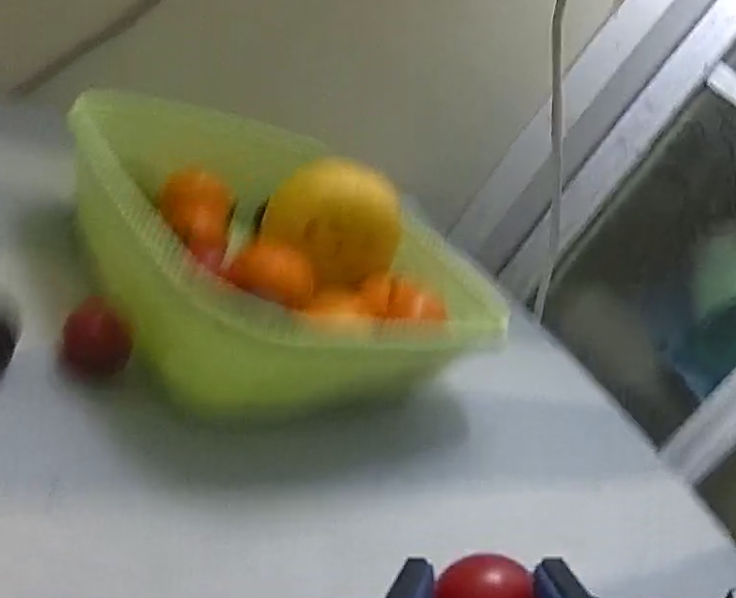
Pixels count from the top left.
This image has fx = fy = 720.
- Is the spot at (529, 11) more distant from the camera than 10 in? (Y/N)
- Y.
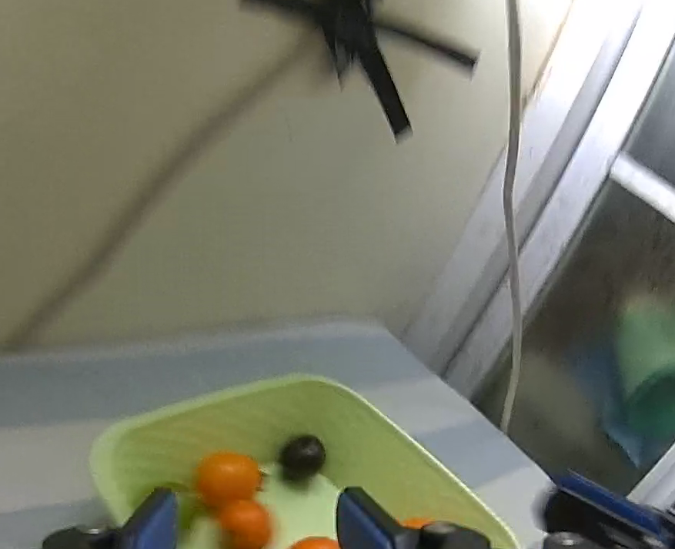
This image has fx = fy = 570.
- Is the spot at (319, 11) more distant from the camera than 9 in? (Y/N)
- Y.
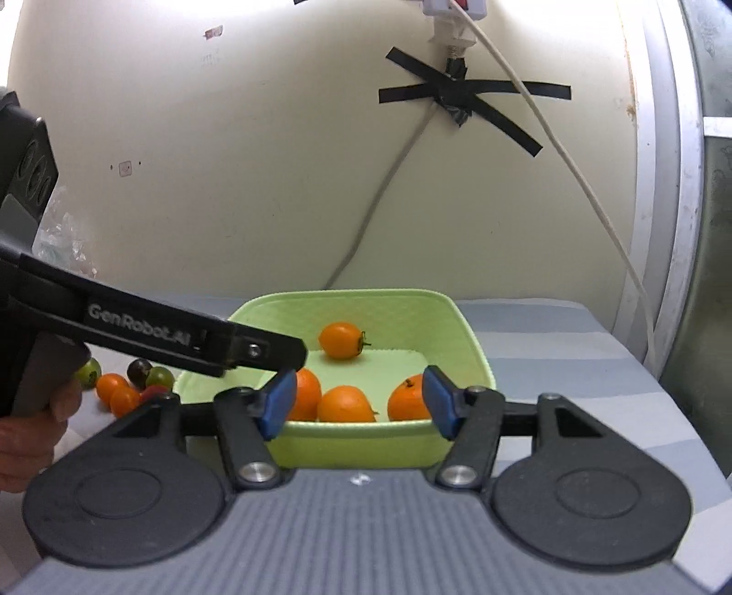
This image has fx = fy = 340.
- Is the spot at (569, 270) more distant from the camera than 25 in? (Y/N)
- N.
